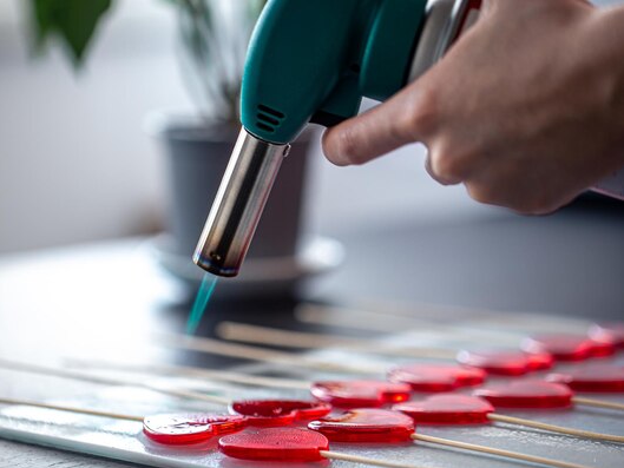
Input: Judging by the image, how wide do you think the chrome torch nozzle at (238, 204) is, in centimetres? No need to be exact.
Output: About 2 centimetres.
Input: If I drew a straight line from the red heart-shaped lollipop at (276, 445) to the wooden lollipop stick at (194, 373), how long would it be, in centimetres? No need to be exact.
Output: Somewhere around 18 centimetres.
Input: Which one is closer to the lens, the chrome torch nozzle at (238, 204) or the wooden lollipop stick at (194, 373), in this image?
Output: The chrome torch nozzle is closer to the camera.
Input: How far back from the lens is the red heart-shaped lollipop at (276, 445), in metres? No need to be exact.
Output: It's 0.72 metres away.
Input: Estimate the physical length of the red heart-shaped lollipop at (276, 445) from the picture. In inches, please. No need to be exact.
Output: Around 2 inches, longest side.
